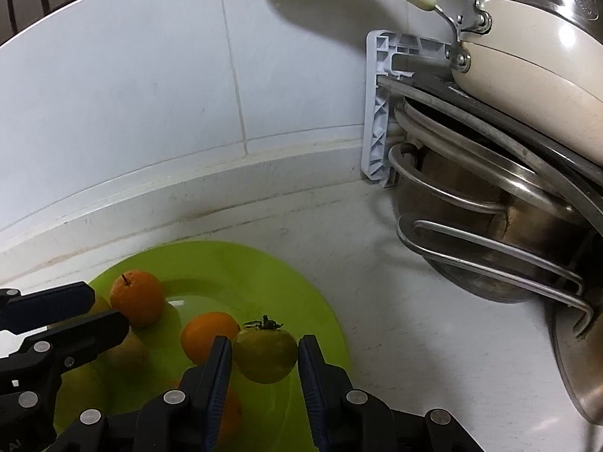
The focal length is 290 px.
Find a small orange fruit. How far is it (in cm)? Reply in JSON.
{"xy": [197, 337], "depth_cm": 15.5}
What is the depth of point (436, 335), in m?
0.17
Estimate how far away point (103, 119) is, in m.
0.20
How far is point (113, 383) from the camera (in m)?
0.16
